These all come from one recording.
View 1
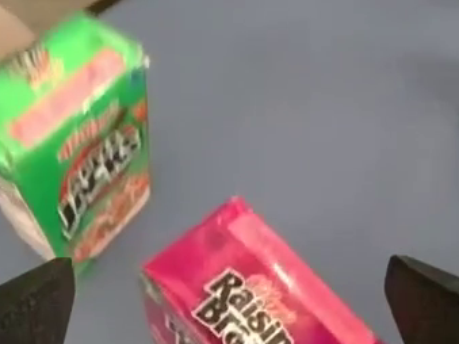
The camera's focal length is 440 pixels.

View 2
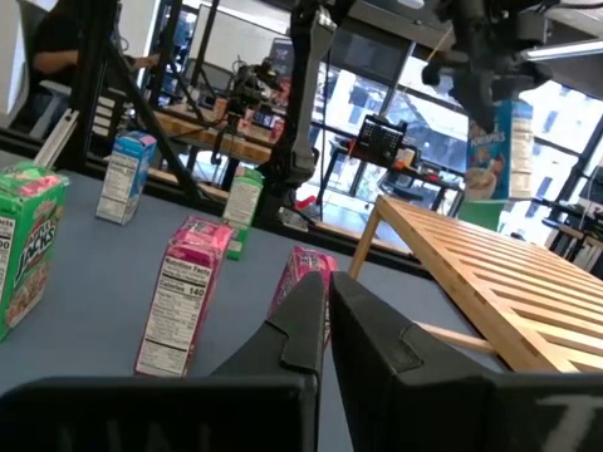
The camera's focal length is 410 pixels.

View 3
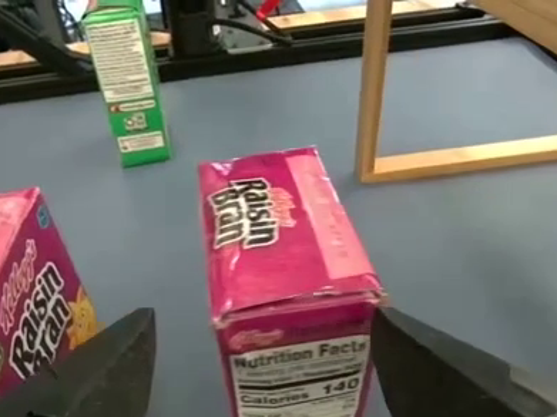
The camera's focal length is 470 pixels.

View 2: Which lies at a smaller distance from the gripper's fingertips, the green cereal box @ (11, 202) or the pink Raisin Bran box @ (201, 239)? the pink Raisin Bran box
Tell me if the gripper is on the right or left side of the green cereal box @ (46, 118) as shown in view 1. right
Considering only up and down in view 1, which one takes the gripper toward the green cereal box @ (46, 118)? up
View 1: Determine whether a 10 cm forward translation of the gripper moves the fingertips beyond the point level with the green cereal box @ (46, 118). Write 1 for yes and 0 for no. 1
